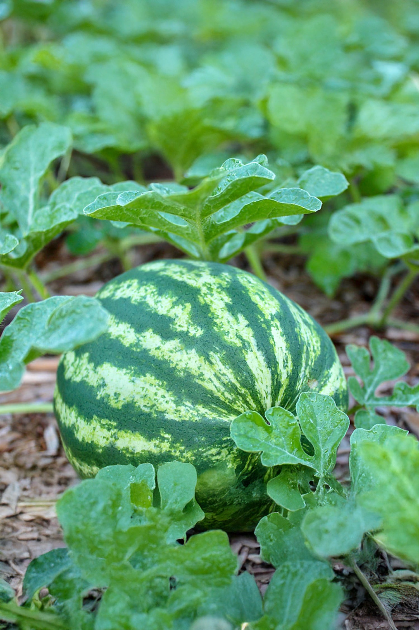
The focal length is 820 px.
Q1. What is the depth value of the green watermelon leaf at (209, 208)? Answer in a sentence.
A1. The green watermelon leaf at (209, 208) sits about 64.5 centimetres away.

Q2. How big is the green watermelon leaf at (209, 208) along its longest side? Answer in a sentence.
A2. I'd put the green watermelon leaf at (209, 208) at 18.6 centimetres.

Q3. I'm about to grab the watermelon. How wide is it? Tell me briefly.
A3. Around 22.0 centimetres across.

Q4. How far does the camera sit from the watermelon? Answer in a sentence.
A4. It's about 62.5 centimetres away.

